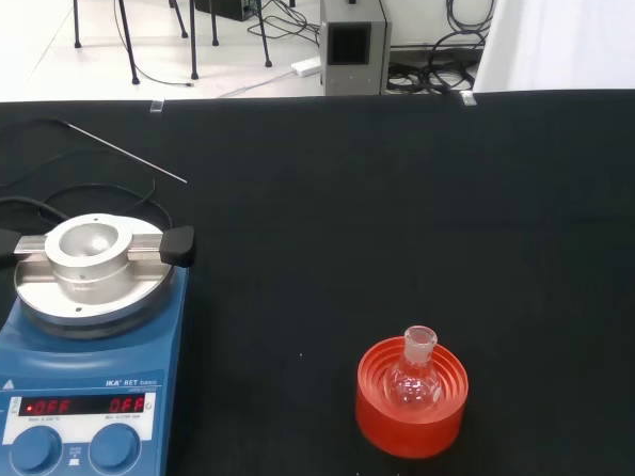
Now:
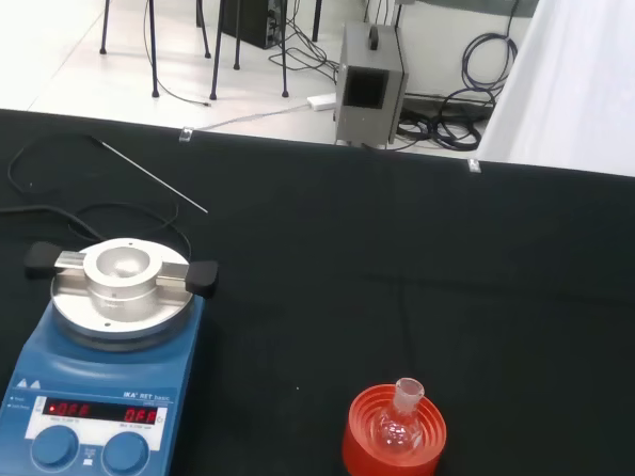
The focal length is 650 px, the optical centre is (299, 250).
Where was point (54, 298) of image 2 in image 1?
[19, 288]
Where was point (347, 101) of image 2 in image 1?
[331, 61]
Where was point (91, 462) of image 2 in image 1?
[77, 462]
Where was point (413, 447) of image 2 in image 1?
[433, 401]
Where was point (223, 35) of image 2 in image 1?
[197, 12]
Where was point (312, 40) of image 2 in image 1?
[289, 5]
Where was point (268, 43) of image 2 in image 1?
[245, 14]
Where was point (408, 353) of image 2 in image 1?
[418, 303]
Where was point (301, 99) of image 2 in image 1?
[285, 67]
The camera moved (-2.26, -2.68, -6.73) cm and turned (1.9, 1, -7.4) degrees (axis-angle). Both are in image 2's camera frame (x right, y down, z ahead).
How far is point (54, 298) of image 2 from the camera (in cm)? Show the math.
Match in image 1: (19, 288)
Lens distortion: small
Without the rotation = (19, 288) rotated by (-1.9, -1, 7.4) degrees = (1, 272)
Parallax in x = 1 - 54 = -53 px
Pixels from centre = 1 - 299 = -298 px
Depth = (focal length * move right - pixels from centre * move ahead) / parallax = (650 * (-2.26) - (-298) * (-6.73)) / (-53) = (-1469 - 2005.54) / (-53) = -3474.54 / (-53) = 65.6 cm
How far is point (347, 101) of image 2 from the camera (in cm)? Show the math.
Match in image 1: (331, 61)
Lens distortion: small
Without the rotation = (331, 61) rotated by (-1.9, -1, 7.4) degrees = (342, 89)
Parallax in y = 89 - 101 = -12 px
Pixels from centre = 89 - 250 = -161 px
Depth = (focal length * move down - pixels from centre * move ahead) / parallax = (650 * (-2.68) - (-161) * (-6.73)) / (-12) = (-1742 - 1083.53) / (-12) = -2825.53 / (-12) = 235.5 cm
